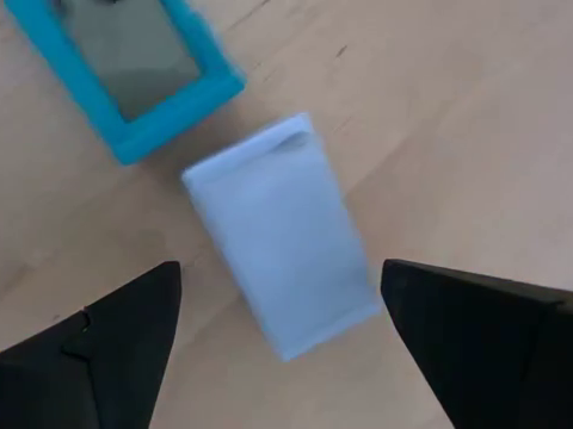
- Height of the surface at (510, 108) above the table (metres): 0.000
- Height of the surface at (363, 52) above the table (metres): 0.000
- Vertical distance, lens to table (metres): 0.110
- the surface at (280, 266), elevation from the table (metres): 0.016
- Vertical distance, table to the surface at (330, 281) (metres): 0.016
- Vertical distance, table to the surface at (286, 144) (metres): 0.016
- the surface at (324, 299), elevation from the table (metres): 0.016
